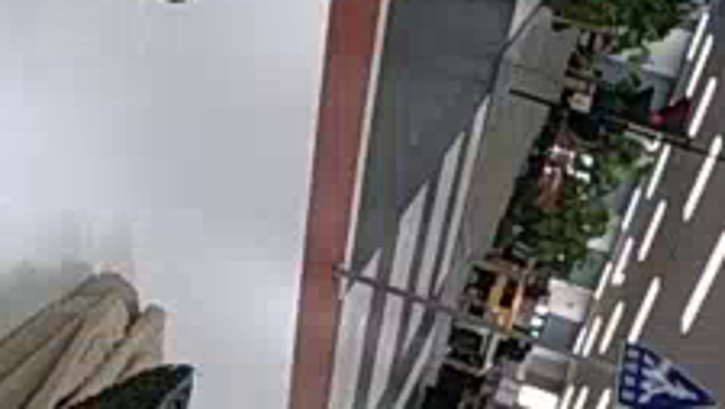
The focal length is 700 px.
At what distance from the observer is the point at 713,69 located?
34.984ft

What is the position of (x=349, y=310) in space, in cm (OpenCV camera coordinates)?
(-6.0, 65.9, 443.4)

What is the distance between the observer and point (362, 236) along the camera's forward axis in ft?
13.772

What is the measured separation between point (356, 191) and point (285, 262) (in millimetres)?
3173

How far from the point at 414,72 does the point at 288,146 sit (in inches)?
141.92

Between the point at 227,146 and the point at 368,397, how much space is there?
18.377ft

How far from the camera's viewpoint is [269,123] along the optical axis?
1.778 ft

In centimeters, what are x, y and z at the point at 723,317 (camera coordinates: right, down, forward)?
(328.9, 104.1, 597.1)

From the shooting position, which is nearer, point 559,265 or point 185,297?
point 185,297

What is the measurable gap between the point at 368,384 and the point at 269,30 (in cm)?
543.8

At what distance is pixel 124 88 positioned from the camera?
391mm

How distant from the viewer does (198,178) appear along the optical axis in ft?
1.590

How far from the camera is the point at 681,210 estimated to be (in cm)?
945.9

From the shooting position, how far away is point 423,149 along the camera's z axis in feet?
16.099

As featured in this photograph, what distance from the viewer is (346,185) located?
3.666 meters

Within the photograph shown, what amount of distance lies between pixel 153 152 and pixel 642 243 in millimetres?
12889

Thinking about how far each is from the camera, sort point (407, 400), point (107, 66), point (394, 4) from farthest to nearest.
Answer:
point (407, 400) > point (394, 4) > point (107, 66)

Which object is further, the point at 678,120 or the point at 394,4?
the point at 678,120

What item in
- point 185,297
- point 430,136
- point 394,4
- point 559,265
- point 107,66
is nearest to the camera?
point 107,66

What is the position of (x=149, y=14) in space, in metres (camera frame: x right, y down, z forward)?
(-0.112, -0.102, 0.392)

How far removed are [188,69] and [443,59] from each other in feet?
14.180

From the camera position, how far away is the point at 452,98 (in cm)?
525.6

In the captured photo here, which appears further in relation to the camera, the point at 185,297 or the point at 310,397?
the point at 310,397
